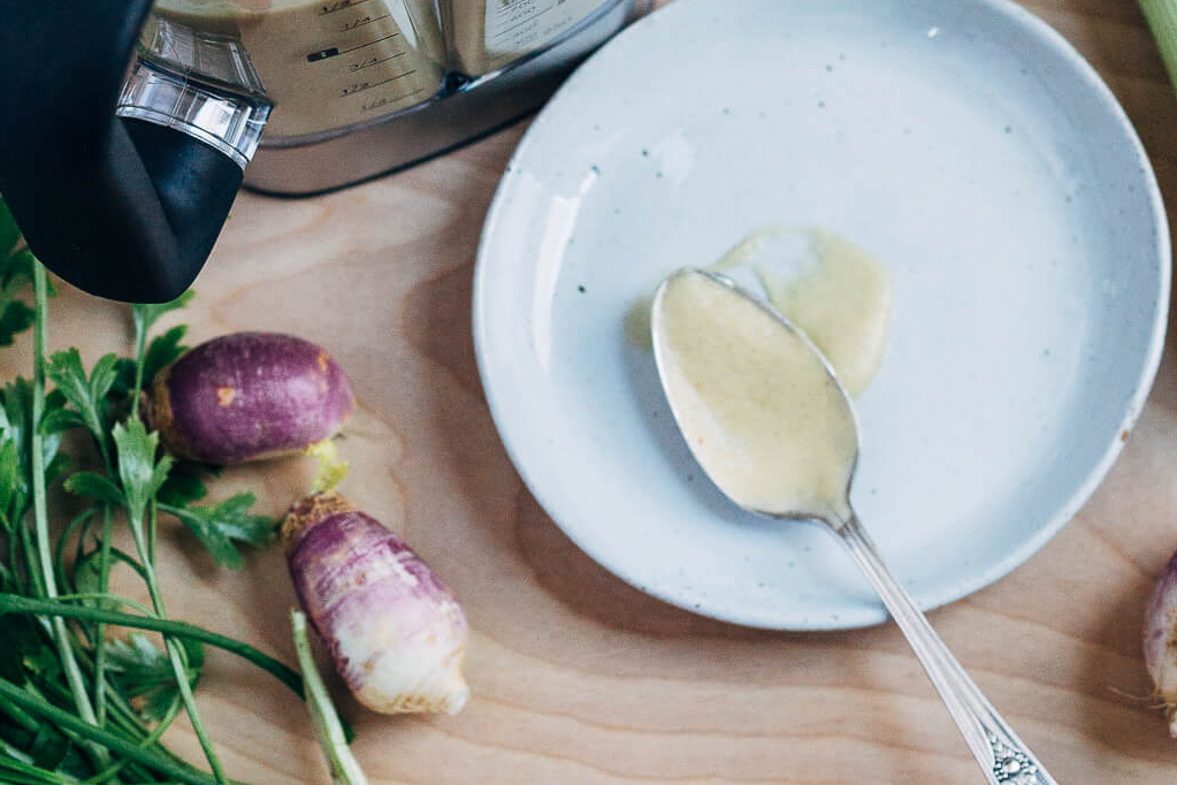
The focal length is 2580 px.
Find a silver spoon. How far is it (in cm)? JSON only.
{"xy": [832, 502], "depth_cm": 57.0}
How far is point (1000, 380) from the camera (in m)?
0.59
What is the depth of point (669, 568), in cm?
57.4
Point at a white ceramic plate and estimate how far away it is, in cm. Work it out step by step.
Location: (860, 166)
Endpoints: (480, 365), (1155, 191)
Size in pixels = √((1155 - 480)² + (365 - 191)²) = 697 px
Real size ≈ 16.1 cm
Depth = focal length × real size / size in pixels = 2580 × 16.1 / 697 = 59.6 cm
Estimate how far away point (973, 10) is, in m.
0.60
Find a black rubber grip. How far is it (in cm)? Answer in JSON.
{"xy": [79, 134], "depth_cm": 44.3}
